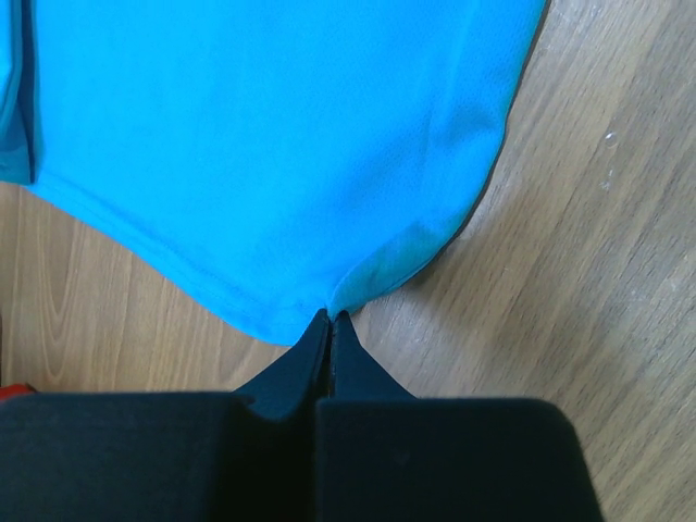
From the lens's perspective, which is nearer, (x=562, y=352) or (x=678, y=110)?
(x=678, y=110)

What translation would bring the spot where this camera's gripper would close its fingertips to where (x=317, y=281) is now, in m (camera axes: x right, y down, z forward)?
(-0.009, -0.012, 0.040)

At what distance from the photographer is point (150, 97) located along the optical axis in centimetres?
20.7

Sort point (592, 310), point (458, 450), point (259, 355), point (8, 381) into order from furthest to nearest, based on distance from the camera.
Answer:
point (8, 381) → point (259, 355) → point (592, 310) → point (458, 450)

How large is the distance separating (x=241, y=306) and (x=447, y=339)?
10.3cm

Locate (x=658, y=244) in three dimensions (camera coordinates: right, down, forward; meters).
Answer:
(0.095, -0.007, 0.130)

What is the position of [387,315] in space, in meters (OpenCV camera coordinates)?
(0.015, 0.021, 0.178)

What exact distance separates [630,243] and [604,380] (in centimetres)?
4.8

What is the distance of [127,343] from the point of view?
0.264 m

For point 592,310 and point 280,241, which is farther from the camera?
point 280,241

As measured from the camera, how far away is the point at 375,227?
17.0cm

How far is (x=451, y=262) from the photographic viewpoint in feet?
0.527

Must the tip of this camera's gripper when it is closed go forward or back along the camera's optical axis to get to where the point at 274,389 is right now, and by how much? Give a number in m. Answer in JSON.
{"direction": "back", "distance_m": 0.069}

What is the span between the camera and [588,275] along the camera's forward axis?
5.54 inches

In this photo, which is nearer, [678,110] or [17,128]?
[678,110]

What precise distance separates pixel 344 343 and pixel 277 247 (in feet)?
0.312

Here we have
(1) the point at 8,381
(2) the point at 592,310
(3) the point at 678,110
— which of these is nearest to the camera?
(3) the point at 678,110

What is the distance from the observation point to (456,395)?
0.564 ft

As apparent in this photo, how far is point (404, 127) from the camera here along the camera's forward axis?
0.154 metres

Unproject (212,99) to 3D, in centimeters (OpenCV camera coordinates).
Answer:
(-6.2, -7.5, 19.0)

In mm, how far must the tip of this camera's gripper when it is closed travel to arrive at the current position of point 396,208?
50

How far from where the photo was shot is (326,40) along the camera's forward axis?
160 millimetres

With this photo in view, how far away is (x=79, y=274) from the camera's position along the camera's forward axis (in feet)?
0.891

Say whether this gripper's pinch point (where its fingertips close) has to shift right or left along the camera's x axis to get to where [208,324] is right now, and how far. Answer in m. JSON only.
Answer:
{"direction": "left", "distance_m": 0.070}

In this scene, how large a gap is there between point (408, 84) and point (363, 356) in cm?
10.1

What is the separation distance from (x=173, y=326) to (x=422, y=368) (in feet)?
0.479
